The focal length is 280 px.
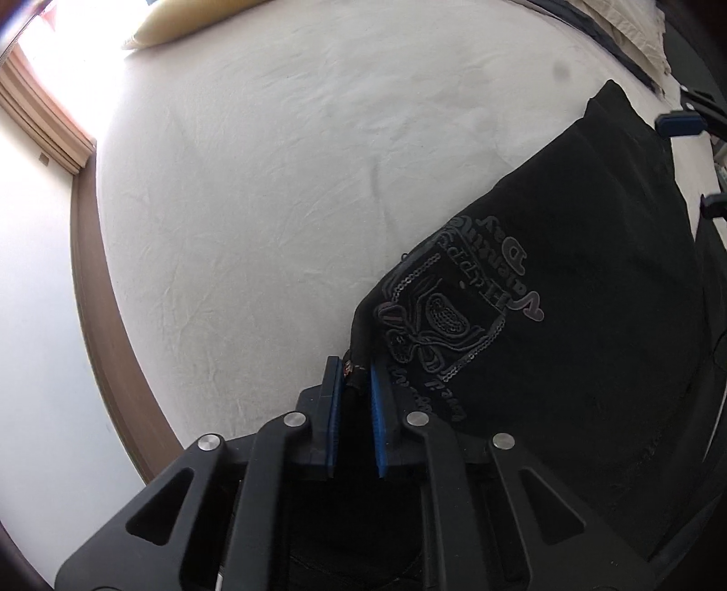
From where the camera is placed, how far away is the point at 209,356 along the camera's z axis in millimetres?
131

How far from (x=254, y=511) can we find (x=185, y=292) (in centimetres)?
13.6

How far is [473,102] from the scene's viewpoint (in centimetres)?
18.2

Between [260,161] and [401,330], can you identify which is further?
[260,161]

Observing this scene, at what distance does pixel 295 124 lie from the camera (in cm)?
17.1

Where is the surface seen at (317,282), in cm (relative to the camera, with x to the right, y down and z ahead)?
(-2.0, -0.5, 13.9)

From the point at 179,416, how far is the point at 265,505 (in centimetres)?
11.7

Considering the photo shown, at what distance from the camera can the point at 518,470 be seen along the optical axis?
2.00 inches

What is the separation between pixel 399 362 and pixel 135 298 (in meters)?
0.170

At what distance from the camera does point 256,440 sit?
6.4cm

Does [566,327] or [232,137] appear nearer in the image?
[566,327]

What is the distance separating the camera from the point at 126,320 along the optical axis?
13.8 centimetres

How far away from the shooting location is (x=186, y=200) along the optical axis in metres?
0.157

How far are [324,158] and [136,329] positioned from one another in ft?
0.539

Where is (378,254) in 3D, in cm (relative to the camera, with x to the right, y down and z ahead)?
(1.1, -2.0, 14.2)

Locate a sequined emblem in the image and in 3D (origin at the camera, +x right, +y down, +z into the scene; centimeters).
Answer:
(436, 314), at (3.9, 1.1, 13.0)

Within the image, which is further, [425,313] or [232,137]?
[232,137]

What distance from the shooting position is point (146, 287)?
0.467 ft
